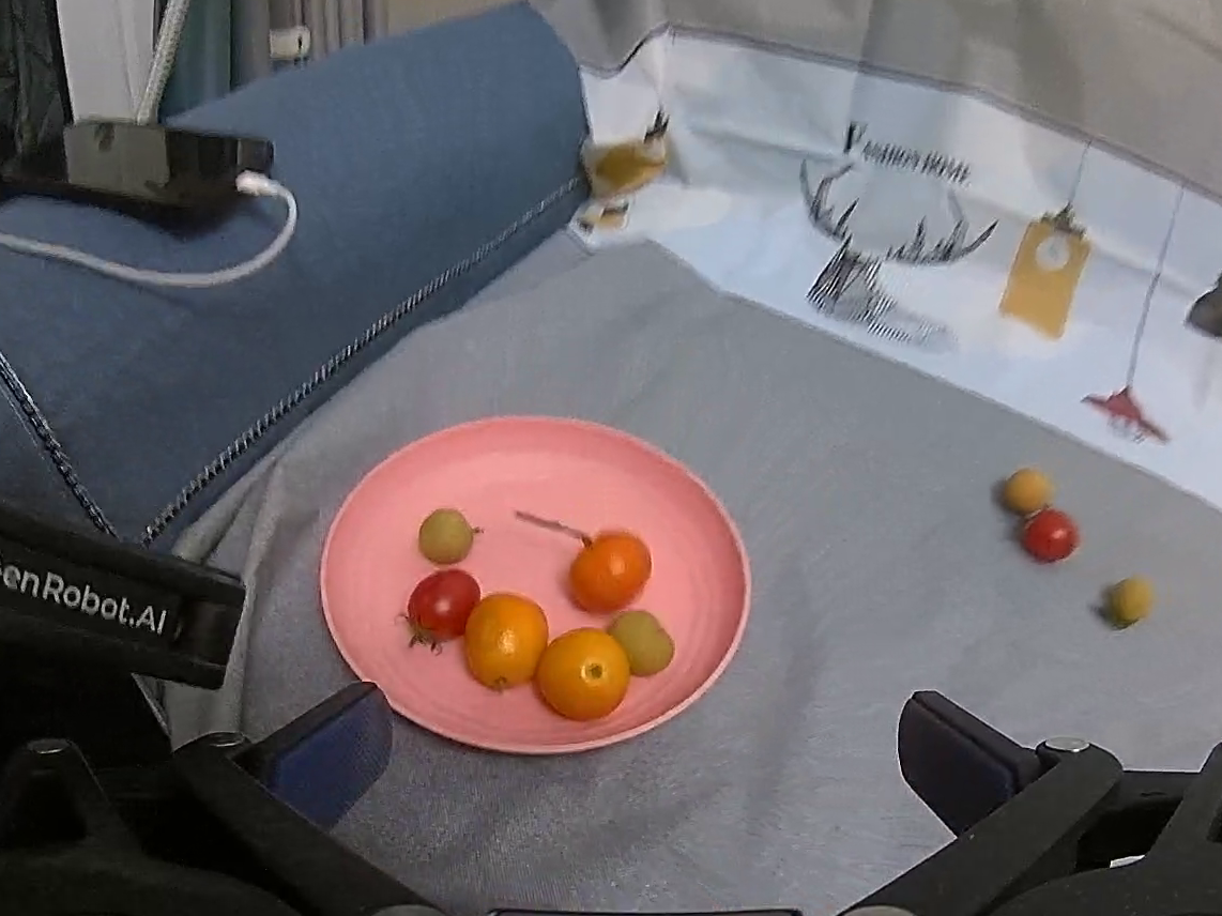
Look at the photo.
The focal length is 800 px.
**Question:** If a line-scan sensor read this frame column by column starting from the right edge, which would it capture first, the green fruit seen at (639, 631) or the red cherry tomato seen at (437, 612)?
**Answer:** The green fruit.

**Question:** In a mirror-image copy of this photo, is the green fruit seen at (639, 631) to the left or right of the red cherry tomato seen at (437, 612)?
**Answer:** Left.

